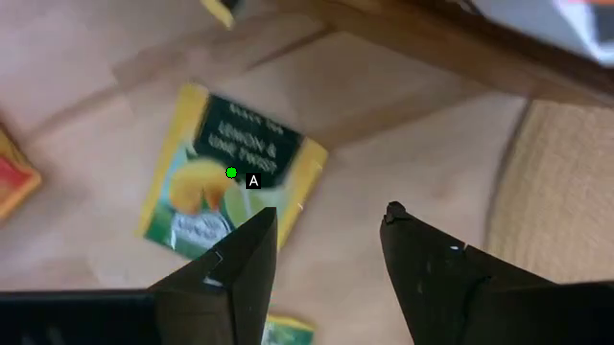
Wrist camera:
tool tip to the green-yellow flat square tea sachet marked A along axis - 0.030 metres
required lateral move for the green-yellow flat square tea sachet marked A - left
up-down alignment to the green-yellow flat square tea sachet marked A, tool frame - 0.008 metres up
